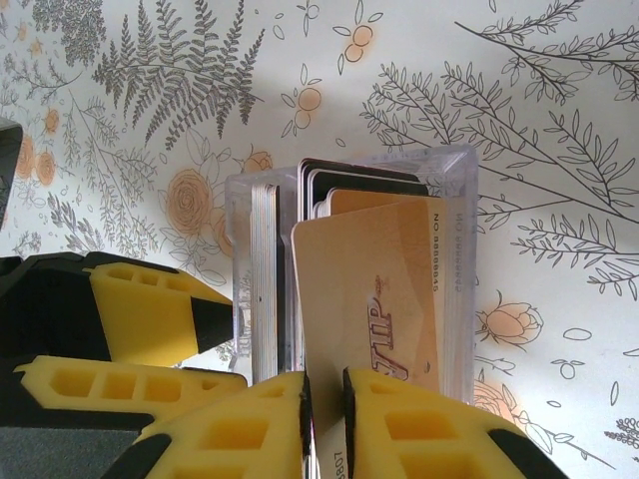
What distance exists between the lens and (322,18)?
184 millimetres

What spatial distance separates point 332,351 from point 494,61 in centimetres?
12.5

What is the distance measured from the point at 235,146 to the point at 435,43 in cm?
11.4

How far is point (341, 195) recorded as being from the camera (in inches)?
4.31

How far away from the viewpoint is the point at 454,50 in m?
0.155

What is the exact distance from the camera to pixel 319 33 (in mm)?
186

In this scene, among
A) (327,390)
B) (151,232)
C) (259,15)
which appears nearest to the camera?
(327,390)

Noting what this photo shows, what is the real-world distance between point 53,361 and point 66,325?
0.057m

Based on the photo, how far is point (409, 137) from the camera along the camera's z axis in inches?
6.51

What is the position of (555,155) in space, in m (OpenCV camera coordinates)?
(0.084, -0.030, 0.139)

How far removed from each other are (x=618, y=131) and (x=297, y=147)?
130 mm

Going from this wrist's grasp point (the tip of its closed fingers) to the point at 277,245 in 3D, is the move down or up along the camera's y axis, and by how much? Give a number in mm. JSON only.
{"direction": "up", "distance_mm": 33}

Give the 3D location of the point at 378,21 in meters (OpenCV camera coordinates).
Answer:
(0.025, -0.096, 0.170)

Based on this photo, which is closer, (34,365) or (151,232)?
(34,365)

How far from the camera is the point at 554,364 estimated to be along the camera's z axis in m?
0.141

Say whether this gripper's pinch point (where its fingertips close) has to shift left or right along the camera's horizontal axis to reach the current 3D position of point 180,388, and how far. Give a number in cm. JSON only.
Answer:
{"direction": "left", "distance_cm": 4.4}

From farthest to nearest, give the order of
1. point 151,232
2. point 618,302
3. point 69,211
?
point 69,211, point 151,232, point 618,302

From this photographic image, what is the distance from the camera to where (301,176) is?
0.115 metres

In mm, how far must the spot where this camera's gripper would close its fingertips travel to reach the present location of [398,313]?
32

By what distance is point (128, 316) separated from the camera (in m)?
0.162

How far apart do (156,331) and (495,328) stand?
0.140 metres

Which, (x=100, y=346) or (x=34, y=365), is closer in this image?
(x=34, y=365)

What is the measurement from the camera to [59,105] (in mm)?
307

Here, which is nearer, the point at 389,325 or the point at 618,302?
the point at 389,325

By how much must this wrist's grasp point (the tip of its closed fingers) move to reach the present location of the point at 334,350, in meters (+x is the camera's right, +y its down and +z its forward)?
(0.002, -0.008, 0.004)

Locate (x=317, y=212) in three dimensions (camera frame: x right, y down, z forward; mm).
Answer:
(-2, -8, 112)

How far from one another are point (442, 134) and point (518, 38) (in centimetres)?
4.3
